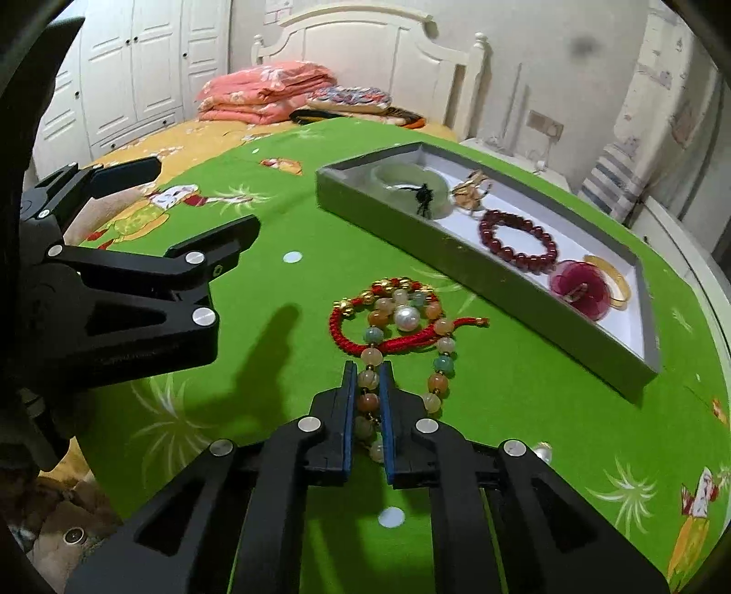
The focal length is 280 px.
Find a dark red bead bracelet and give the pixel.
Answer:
[519, 242]

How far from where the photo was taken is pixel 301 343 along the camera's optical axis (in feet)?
0.463

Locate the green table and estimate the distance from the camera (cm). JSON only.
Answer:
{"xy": [526, 398], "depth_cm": 12.7}

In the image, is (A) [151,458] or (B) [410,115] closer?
(A) [151,458]

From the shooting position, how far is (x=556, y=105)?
820mm

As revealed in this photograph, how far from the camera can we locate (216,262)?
3.88 inches

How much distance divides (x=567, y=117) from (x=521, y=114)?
0.752 feet

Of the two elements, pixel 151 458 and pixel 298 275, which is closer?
pixel 151 458

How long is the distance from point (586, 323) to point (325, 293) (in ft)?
0.512

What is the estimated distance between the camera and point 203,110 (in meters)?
1.176

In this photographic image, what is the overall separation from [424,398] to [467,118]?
4.629 ft

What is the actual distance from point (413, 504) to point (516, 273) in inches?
5.10

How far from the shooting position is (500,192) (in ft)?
0.890

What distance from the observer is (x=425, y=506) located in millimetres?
92

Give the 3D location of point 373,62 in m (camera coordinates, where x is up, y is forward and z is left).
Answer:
(1.262, 1.093, -0.031)

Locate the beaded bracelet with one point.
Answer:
(402, 347)

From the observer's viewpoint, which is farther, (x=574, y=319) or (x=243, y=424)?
(x=574, y=319)

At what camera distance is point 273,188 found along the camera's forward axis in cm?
24.9

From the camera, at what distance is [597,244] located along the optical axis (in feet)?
0.722

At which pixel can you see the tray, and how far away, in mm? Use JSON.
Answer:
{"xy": [457, 261], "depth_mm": 169}

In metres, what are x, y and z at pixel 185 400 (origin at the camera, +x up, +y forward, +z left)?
(-0.049, 0.111, 0.089)
